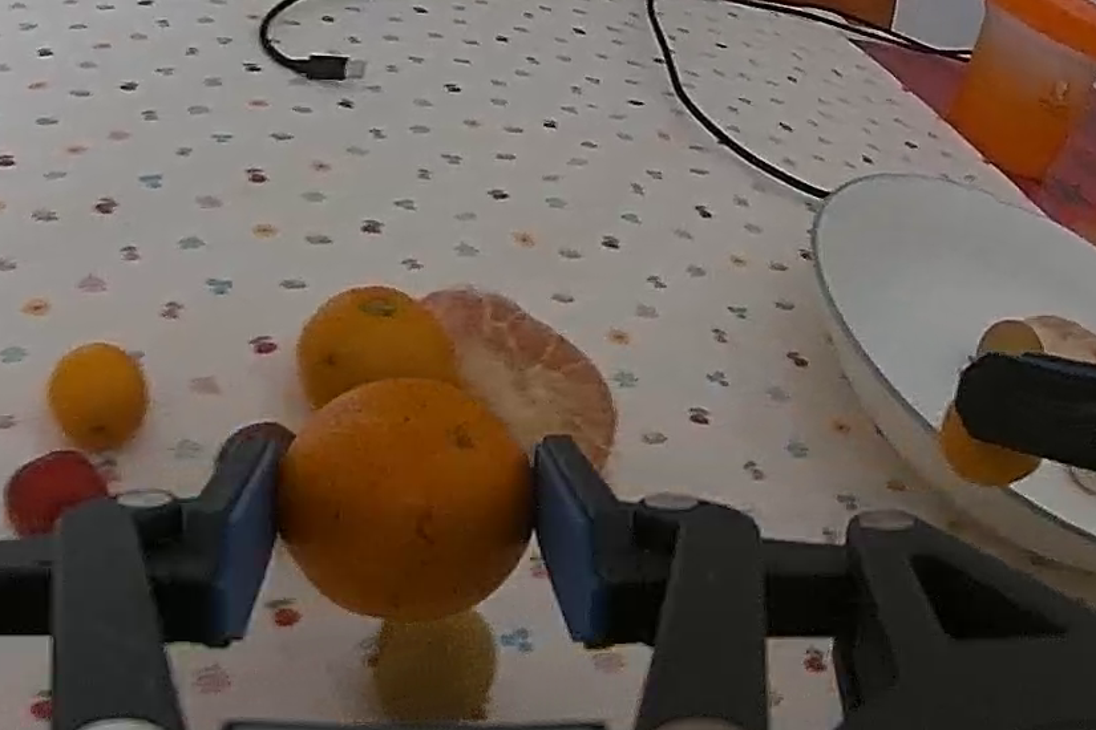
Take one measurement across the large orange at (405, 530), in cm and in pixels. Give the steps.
Real span ≈ 3.4 cm
Edge pixels: (405, 380), (405, 619)
Span in the image = 619 - 380 = 239 px
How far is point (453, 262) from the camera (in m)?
0.322
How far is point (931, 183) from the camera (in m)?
0.366
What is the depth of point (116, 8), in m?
0.439
